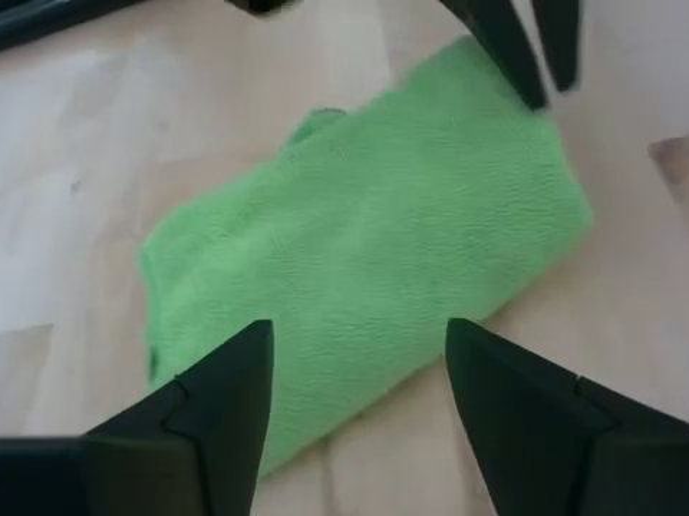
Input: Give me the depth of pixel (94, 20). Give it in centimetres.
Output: 39.2
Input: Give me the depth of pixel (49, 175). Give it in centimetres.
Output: 29.4
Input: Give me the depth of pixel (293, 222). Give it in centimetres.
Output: 17.1
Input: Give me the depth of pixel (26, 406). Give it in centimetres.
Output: 20.6
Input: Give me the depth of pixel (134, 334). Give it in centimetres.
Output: 21.2
